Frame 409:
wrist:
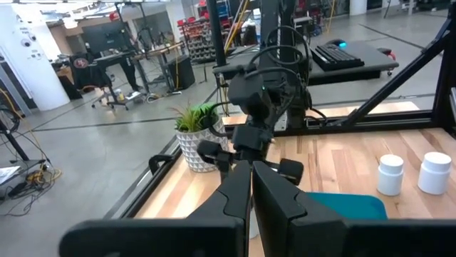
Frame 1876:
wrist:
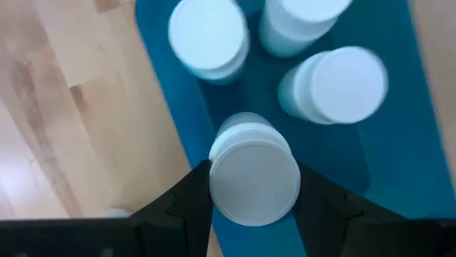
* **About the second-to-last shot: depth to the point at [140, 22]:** 3.9 m
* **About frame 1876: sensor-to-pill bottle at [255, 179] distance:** 0.1 m
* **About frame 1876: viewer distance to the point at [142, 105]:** 0.2 m
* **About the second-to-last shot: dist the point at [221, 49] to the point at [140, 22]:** 3.6 m
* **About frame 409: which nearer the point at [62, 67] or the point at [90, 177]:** the point at [90, 177]
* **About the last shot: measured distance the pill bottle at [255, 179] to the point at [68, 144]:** 0.2 m
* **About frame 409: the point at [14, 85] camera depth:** 3.8 m
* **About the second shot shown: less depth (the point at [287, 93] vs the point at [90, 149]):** the point at [287, 93]
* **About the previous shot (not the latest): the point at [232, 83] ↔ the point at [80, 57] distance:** 4.0 m
